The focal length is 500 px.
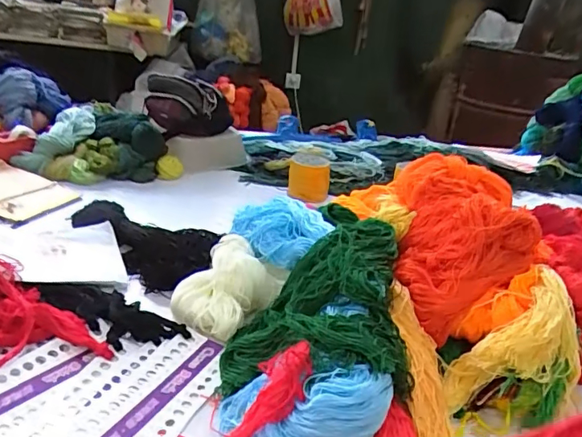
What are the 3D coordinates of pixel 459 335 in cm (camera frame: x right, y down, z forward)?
(19.4, 13.5, 58.0)

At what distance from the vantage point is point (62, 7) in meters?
2.480

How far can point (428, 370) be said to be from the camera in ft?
1.718

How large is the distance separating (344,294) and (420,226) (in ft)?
0.679

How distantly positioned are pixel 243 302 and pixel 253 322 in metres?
0.030

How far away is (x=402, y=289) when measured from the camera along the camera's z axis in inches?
23.14

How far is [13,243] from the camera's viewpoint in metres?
0.696

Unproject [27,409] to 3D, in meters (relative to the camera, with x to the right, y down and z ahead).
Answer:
(-0.251, 0.182, 0.481)

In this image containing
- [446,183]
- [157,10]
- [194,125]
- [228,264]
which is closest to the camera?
[228,264]

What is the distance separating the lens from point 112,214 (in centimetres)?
81.5

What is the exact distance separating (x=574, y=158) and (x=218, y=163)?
37.18 inches

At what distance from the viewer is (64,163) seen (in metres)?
1.018

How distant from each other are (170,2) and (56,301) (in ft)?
7.136

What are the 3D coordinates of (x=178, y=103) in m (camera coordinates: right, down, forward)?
(-0.251, -0.256, 1.119)

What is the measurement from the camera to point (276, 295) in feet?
2.084

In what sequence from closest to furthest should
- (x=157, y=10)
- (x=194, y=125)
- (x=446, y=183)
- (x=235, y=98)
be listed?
(x=446, y=183) → (x=194, y=125) → (x=157, y=10) → (x=235, y=98)

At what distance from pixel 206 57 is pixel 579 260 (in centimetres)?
230.4

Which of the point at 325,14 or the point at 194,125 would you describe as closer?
the point at 194,125

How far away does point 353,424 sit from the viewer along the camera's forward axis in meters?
0.439

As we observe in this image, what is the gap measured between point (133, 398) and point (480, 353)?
361 mm

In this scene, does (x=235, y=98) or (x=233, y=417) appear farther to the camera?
(x=235, y=98)

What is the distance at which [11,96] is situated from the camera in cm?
110.4

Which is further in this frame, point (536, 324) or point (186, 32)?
point (186, 32)
